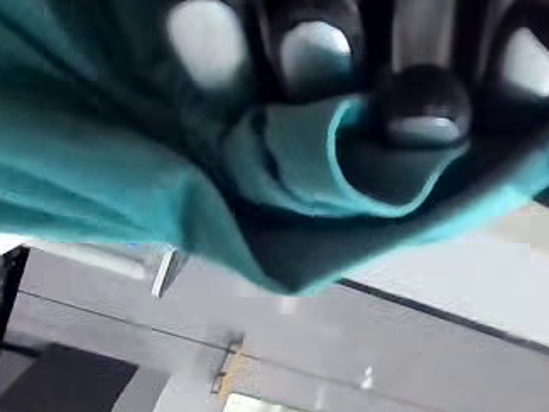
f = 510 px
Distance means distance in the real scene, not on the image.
Let me check the distance from pixel (183, 80) to pixel (456, 66).
=> 46 millimetres or so.
Not the pixel distance, the real one: how far is pixel (315, 129) from pixel (504, 195)?
=> approx 34 millimetres
Let me know the depth of pixel (315, 129).
=> Somewhere near 75 millimetres.
